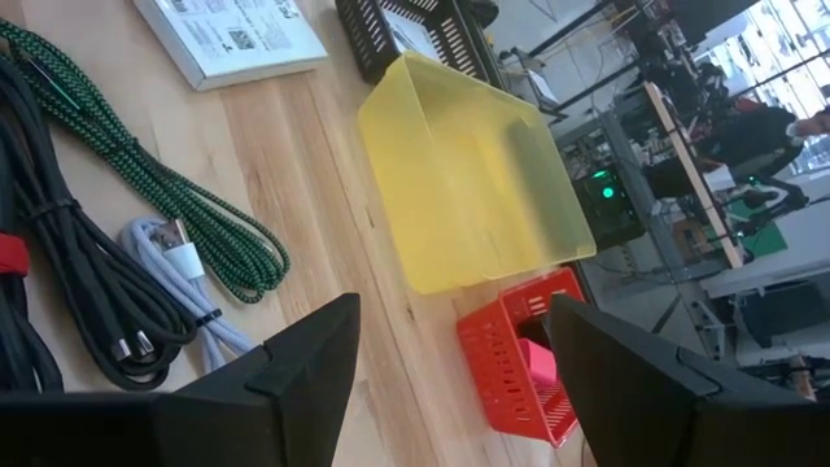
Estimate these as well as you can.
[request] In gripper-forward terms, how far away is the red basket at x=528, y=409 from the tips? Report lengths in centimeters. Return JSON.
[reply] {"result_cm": 14.0}
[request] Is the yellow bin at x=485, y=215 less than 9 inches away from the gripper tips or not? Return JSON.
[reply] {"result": false}
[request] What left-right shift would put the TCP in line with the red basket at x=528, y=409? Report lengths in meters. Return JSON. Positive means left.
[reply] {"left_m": -0.068}
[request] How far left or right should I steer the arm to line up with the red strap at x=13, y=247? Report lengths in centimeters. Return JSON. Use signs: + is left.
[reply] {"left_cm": 15.2}
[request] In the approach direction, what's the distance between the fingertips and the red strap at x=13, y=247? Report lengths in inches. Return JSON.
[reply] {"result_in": 1.6}
